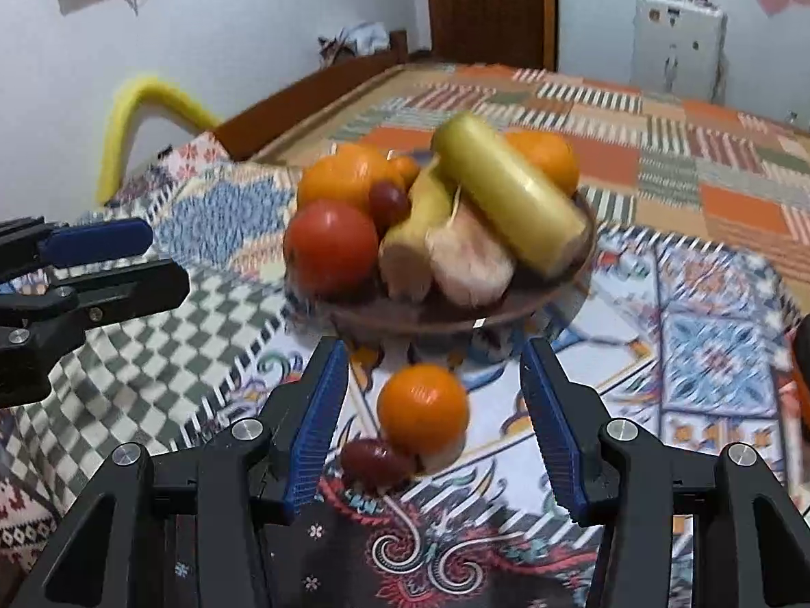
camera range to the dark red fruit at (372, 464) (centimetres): 15
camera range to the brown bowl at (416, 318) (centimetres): 20
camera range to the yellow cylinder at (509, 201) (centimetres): 21
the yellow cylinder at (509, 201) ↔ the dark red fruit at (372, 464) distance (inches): 5
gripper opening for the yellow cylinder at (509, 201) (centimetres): 4
